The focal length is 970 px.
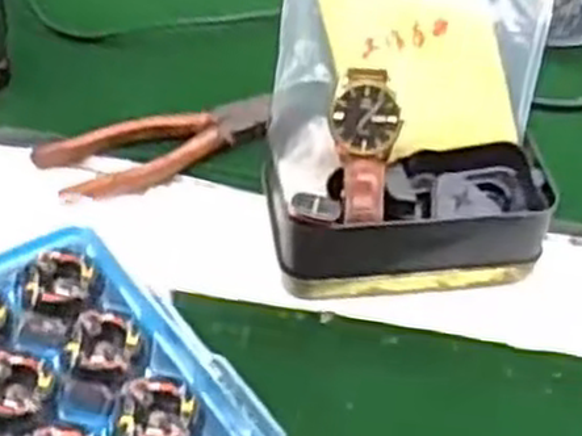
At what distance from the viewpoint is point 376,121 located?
489 mm

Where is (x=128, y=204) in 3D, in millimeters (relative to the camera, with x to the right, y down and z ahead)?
(-88, -7, 530)

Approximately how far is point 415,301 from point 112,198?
0.173 metres

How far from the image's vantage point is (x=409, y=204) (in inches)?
19.16

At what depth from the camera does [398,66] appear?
0.507 m

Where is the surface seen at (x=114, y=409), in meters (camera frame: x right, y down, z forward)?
(-0.066, 0.072, 0.366)

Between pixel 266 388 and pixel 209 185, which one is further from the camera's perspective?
pixel 209 185

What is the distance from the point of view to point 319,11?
0.501 metres

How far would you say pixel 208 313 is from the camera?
48.2 cm

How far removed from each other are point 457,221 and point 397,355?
0.242 feet

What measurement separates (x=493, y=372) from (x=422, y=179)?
4.31 inches

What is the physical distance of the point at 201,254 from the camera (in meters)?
0.509

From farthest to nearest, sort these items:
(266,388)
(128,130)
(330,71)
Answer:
(128,130) → (330,71) → (266,388)

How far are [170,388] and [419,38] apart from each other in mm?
236

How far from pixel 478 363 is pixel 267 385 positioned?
104mm

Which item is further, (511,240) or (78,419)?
(511,240)

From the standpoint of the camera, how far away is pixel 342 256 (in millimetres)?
486

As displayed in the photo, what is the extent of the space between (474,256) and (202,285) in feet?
0.454

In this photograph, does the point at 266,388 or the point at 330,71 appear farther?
the point at 330,71

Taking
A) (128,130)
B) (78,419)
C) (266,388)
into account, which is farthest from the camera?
(128,130)

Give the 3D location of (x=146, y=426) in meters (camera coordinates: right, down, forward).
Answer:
(-0.053, 0.077, 0.361)

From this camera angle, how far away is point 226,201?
0.548m

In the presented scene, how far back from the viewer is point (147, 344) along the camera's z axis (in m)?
0.389
